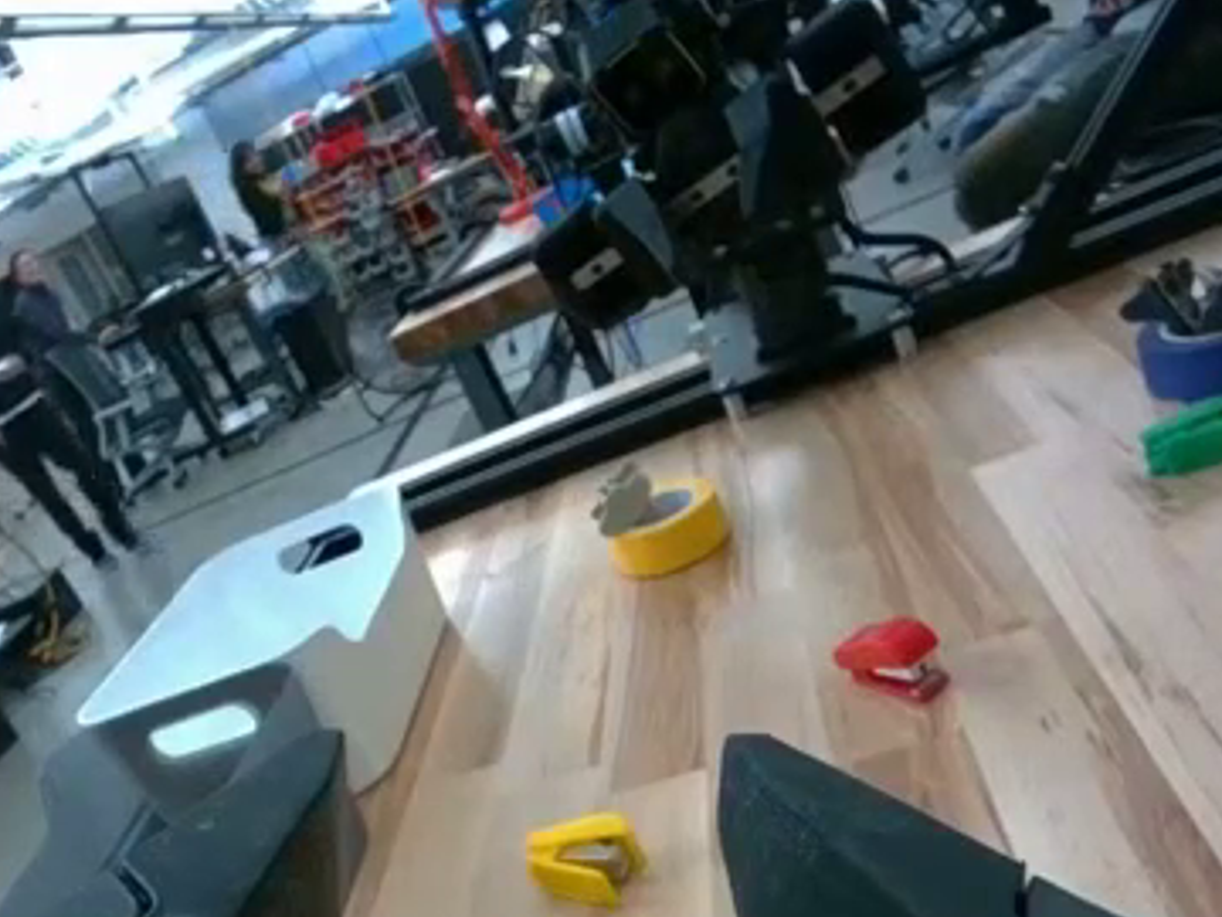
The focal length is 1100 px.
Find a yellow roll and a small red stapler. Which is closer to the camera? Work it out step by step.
Yellow roll: at (660, 548), depth ≈ 56.6 cm
Small red stapler: at (887, 653), depth ≈ 39.9 cm
Comparison: 39.9 < 56.6
Closer: small red stapler
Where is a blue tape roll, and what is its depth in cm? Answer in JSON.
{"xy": [1216, 365], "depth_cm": 46.5}
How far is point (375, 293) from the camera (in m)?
5.08
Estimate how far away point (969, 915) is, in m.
0.07
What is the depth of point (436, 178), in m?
4.79
